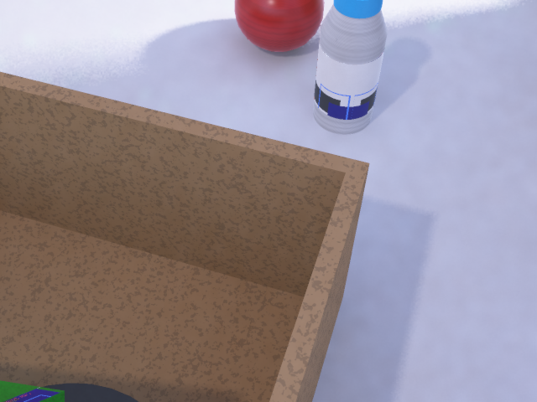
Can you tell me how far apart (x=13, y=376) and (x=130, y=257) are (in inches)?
3.69

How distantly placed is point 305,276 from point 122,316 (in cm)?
10.6

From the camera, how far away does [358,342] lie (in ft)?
1.33

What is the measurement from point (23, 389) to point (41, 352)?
159mm

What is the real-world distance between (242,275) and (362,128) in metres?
0.15

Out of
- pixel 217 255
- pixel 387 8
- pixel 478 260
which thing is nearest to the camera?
pixel 217 255

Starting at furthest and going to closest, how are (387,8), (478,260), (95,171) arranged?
(387,8) > (478,260) > (95,171)

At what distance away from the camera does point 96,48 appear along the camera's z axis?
556 millimetres

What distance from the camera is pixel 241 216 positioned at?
0.38 m

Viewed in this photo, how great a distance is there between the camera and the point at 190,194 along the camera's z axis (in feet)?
1.23

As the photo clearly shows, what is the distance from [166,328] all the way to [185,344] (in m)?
0.01

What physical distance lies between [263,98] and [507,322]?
0.23 m

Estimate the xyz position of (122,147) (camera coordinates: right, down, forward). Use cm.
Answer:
(-7.4, -2.7, 36.3)

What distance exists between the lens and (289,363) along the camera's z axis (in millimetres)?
267

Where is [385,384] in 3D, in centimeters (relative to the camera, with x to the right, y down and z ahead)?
(6.4, 10.0, 39.1)

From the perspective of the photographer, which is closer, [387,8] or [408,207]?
[408,207]

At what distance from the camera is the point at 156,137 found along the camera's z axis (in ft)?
1.14

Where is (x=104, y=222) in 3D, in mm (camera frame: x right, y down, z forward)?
(-97, 13, 425)

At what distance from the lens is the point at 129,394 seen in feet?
1.25

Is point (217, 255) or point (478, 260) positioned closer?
point (217, 255)

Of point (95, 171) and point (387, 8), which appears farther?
point (387, 8)

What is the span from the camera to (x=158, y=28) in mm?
573

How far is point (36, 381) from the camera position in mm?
384
